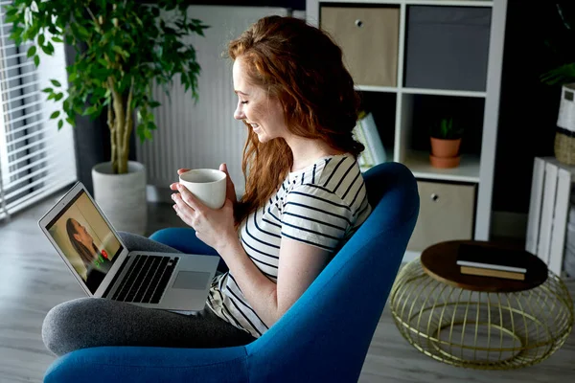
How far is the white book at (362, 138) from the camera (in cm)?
310.2
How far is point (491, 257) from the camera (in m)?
2.367
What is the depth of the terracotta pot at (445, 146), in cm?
313.9
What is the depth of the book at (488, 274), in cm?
227.5
